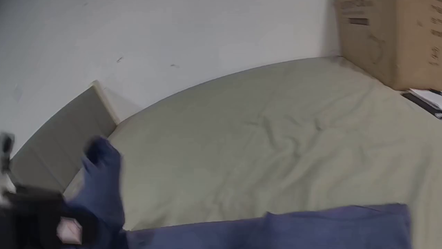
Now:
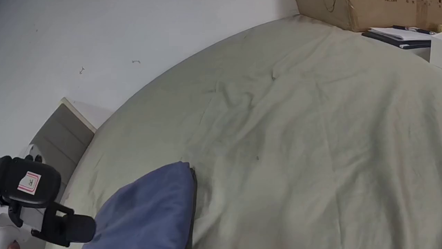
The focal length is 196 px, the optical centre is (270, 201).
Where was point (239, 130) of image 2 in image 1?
[284, 177]
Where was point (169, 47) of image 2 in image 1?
[211, 61]
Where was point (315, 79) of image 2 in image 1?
[359, 141]
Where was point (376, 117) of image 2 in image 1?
[410, 193]
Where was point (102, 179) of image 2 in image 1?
[125, 181]
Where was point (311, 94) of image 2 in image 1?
[355, 156]
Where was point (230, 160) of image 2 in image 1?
[273, 208]
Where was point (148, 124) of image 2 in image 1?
[182, 138]
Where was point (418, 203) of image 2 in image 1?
out of view
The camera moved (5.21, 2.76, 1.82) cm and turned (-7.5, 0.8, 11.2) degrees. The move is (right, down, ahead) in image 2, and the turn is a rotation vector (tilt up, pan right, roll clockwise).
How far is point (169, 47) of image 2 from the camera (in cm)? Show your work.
Match in image 1: (211, 61)
Lens distortion: too large to triangulate
Depth by eye ~ 75.4 cm
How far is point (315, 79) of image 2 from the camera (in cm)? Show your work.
Match in image 1: (359, 141)
Lens distortion: too large to triangulate
Depth by eye ~ 29.1 cm
